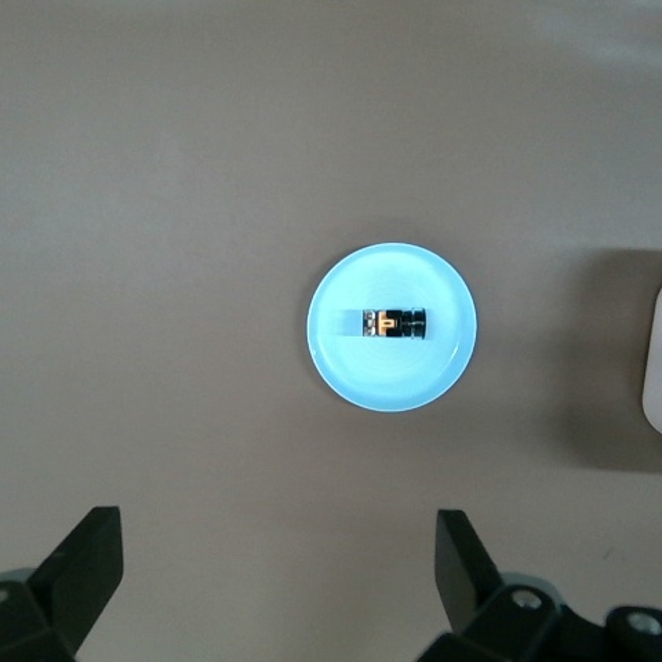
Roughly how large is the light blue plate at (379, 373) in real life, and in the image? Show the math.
Actual size ≈ 18.6 cm
Opposite edges: (332, 387), (451, 267)
Apparent size = √((451 - 332)² + (387 - 267)²) = 169 px
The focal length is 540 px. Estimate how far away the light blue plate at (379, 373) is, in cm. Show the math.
Distance = focal length × actual size / apparent size = 540 × 18.6 / 169 = 59.4 cm
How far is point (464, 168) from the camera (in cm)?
58.6
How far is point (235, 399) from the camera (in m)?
0.612
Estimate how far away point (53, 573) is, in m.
0.116
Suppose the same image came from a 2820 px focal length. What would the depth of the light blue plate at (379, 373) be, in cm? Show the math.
Distance = focal length × actual size / apparent size = 2820 × 18.6 / 169 = 310.4 cm
